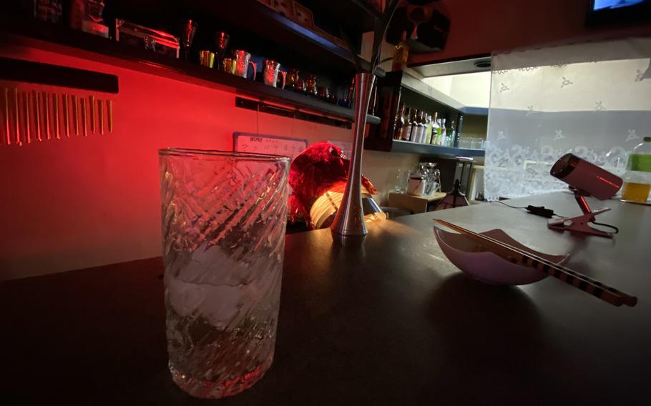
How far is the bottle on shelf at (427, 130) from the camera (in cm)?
286.7
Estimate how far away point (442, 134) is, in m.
3.199
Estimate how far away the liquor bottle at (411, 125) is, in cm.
259.6
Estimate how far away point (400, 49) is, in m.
2.414
